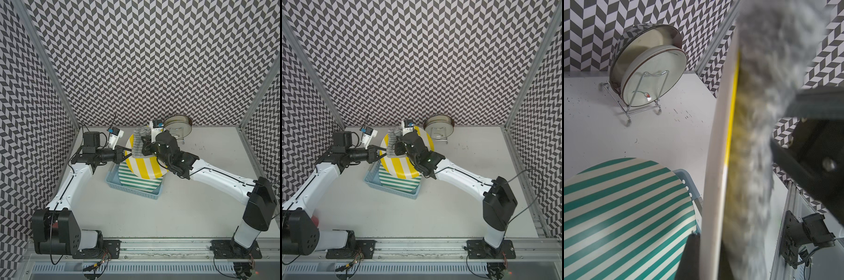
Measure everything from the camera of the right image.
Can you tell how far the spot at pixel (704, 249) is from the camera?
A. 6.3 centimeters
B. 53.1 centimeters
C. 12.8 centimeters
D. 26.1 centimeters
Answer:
A
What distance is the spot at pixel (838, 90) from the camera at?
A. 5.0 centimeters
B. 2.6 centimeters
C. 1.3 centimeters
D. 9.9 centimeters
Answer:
D
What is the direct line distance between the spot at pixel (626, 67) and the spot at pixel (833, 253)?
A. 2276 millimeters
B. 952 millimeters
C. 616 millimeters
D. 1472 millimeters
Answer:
B
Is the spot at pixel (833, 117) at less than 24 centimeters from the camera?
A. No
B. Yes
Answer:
B
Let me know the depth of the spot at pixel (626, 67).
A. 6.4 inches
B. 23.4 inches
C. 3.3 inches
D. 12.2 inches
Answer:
D
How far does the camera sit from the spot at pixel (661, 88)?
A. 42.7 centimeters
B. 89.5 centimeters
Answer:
A
